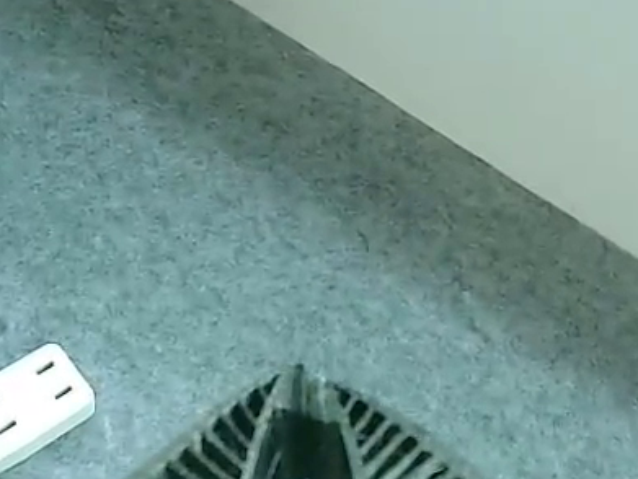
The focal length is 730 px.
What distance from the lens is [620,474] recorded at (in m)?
0.371

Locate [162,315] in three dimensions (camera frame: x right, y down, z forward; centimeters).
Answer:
(-6.9, 3.4, 33.3)

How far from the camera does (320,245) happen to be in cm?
38.1

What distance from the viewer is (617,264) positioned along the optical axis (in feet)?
1.474

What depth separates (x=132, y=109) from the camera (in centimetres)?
38.4

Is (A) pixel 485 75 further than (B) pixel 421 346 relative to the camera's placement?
Yes

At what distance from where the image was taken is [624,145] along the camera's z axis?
0.412 metres

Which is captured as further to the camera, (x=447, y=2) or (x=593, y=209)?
(x=593, y=209)

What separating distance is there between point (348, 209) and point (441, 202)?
0.201 feet

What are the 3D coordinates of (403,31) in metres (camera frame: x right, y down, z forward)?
(0.048, -0.119, 0.418)

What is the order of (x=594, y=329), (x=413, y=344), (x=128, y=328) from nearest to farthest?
(x=128, y=328)
(x=413, y=344)
(x=594, y=329)

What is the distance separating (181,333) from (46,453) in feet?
0.237

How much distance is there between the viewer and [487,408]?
0.364 metres

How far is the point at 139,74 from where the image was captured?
396 mm

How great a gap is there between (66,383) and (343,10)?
0.257 meters

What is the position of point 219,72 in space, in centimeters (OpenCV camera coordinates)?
(-5.5, -9.3, 41.6)

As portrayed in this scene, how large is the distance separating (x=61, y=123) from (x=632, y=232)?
1.095ft

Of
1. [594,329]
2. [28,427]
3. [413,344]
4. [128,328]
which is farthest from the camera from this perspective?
[594,329]

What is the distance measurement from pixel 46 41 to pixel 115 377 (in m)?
0.182

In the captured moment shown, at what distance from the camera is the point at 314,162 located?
406 mm

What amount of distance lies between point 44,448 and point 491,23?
298 millimetres

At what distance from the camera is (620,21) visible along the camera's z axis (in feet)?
1.201

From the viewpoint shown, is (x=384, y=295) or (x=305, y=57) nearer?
(x=384, y=295)
